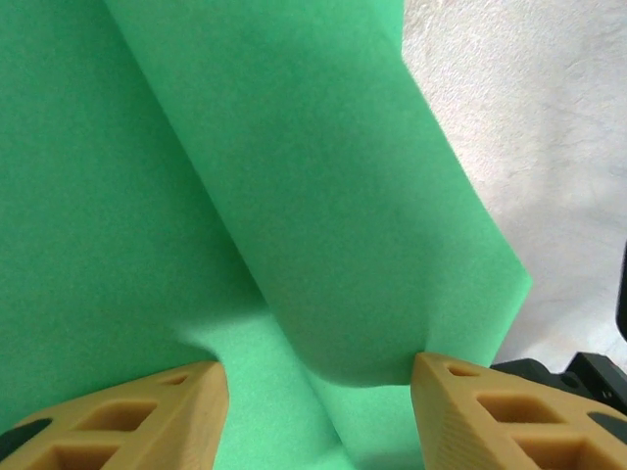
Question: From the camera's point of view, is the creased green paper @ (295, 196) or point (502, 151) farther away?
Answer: point (502, 151)

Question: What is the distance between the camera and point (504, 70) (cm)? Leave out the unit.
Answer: 11.6

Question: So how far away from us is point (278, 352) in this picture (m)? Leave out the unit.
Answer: 0.097

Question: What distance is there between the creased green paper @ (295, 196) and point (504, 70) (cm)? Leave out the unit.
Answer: 8.6

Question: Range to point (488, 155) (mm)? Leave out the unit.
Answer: 125

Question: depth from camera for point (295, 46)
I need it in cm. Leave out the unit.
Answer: 6.8

